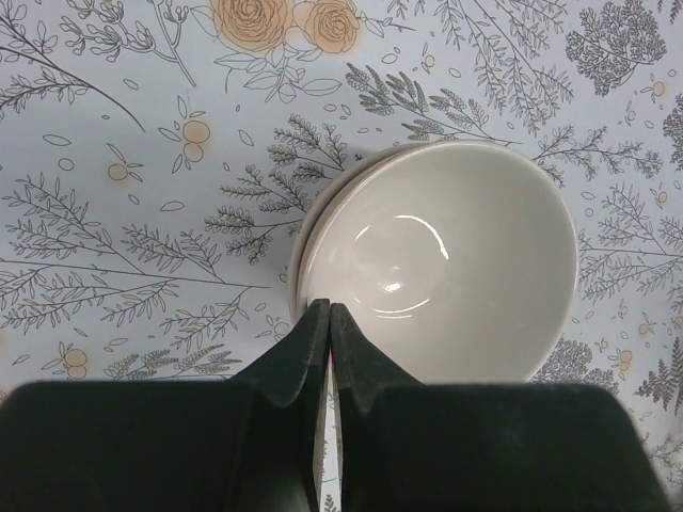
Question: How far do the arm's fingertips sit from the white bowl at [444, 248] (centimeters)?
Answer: 8.2

